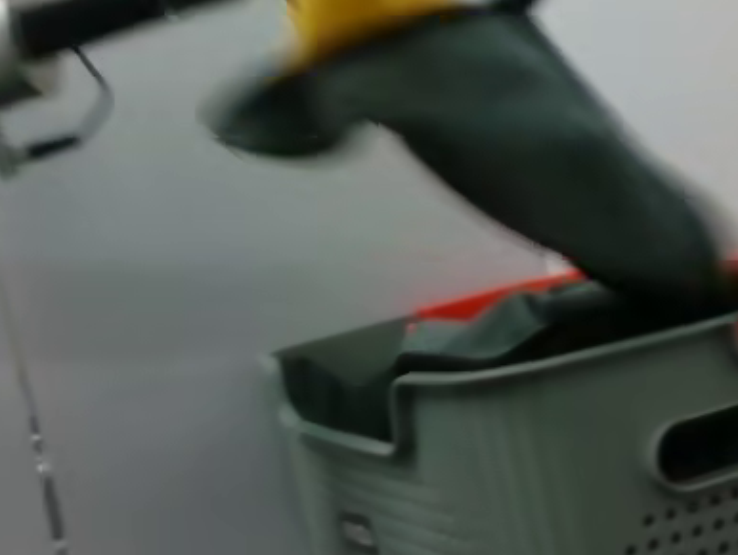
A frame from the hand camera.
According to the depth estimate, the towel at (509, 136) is 48.0 centimeters from the camera.
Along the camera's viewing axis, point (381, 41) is 47.7 centimeters out.
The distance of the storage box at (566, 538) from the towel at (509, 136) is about 16.4 centimeters.
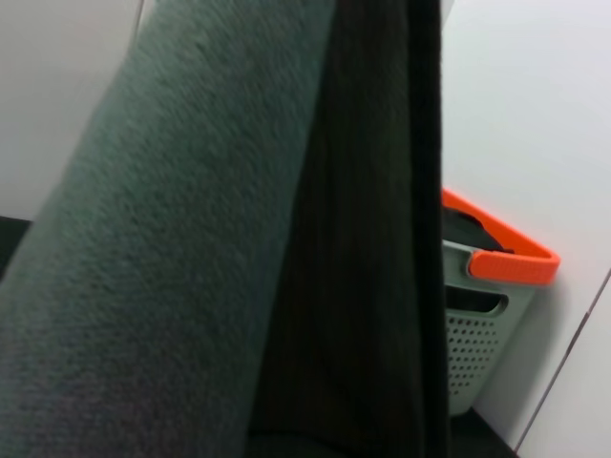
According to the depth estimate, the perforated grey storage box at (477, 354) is 56.0 centimeters from the camera.
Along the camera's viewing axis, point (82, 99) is 67.8 centimeters out.
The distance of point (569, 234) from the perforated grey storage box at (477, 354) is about 15.1 centimeters.
